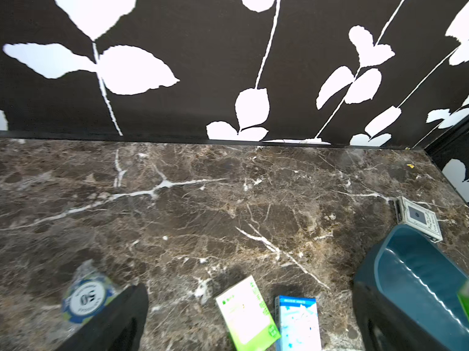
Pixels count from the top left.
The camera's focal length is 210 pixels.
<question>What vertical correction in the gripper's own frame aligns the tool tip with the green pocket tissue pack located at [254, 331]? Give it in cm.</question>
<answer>16.5 cm down.</answer>
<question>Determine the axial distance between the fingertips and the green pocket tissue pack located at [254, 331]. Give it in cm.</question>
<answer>7.3 cm.</answer>
